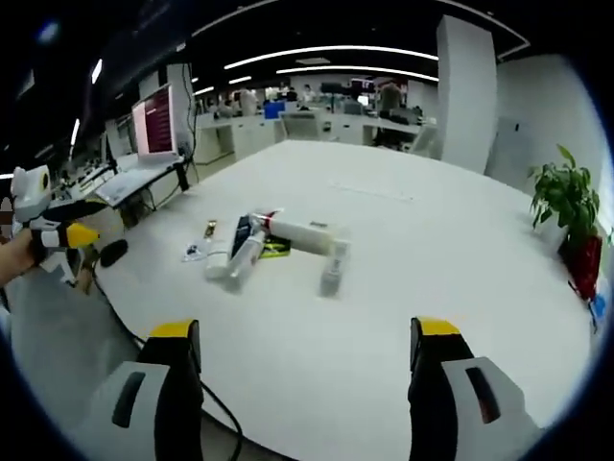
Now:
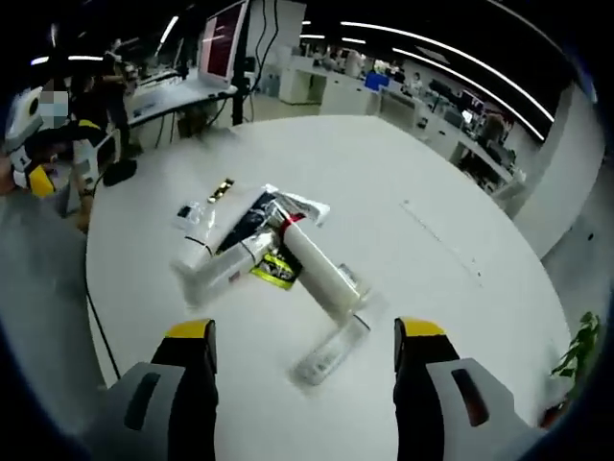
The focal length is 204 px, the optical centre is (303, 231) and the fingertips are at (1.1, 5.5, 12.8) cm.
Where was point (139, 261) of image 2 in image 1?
[175, 291]
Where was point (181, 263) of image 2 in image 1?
[216, 267]
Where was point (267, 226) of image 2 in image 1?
[254, 231]
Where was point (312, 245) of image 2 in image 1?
[289, 223]
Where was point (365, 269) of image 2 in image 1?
[328, 219]
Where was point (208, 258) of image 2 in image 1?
[230, 259]
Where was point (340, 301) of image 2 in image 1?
[322, 242]
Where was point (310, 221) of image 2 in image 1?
[280, 213]
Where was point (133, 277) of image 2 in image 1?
[176, 302]
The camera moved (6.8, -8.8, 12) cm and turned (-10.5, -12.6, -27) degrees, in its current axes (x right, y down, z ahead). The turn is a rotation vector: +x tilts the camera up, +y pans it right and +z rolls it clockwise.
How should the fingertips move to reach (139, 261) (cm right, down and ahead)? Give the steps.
Same point in image 1: (175, 291)
Lens distortion: too large to triangulate
Estimated depth ~ 21.5 cm
Right of the camera ~ -22.9 cm
Down from the camera ~ 4.2 cm
From the fingertips = (right, down, depth) - fingertips = (-22.9, 4.2, 21.5) - (1.1, 5.5, 12.8) = (-24.0, -1.3, 8.7) cm
Is that point where the fingertips would close? no
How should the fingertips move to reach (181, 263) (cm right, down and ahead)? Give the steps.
Same point in image 1: (216, 267)
Lens distortion: too large to triangulate
Estimated depth ~ 20.2 cm
Right of the camera ~ -13.9 cm
Down from the camera ~ 3.7 cm
From the fingertips = (right, down, depth) - fingertips = (-13.9, 3.7, 20.2) - (1.1, 5.5, 12.8) = (-15.0, -1.8, 7.4) cm
Is that point where the fingertips would close? no
